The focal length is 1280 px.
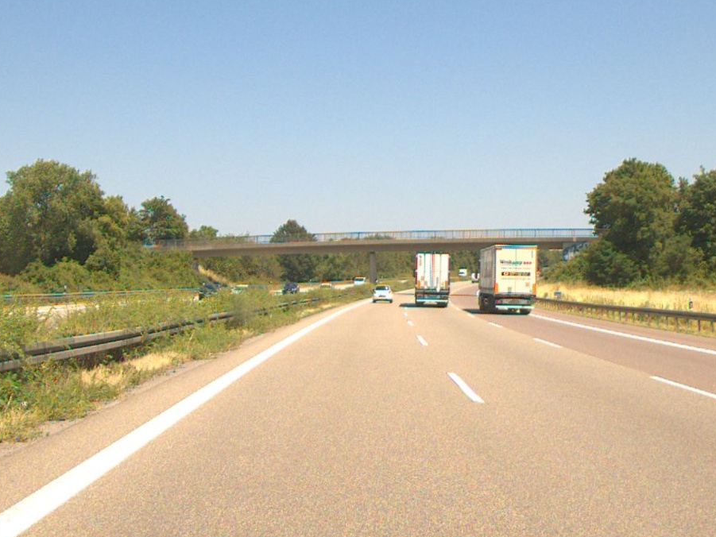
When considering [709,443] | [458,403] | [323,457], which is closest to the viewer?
[323,457]

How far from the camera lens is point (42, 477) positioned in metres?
10.4

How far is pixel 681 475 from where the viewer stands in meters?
10.9

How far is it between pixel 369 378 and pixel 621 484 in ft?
39.5

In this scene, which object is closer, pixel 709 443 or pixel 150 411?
pixel 709 443

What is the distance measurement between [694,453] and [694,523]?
3.94 meters

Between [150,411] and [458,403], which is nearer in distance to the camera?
[150,411]

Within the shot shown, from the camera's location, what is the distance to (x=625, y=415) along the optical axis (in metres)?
16.3

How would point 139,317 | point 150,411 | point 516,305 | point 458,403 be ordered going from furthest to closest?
point 516,305 > point 139,317 > point 458,403 > point 150,411

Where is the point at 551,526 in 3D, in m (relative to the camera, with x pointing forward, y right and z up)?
(8.44, 1.28, -1.62)

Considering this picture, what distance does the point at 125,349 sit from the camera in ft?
82.0

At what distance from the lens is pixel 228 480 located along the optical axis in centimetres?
1032

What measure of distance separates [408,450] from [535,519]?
377cm

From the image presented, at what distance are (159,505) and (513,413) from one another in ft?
26.1

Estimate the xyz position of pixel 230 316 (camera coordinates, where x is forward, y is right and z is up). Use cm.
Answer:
(4184, -413, -150)

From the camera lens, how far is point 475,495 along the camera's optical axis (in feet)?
31.7

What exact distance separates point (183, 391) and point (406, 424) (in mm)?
5199

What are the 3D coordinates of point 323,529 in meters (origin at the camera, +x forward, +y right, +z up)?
(8.29, -0.22, -1.61)

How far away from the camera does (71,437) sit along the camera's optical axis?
1323 cm

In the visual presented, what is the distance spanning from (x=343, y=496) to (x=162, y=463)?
233 cm

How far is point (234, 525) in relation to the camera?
8.37 m

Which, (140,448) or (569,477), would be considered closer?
(569,477)

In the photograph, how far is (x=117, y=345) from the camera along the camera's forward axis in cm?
2393
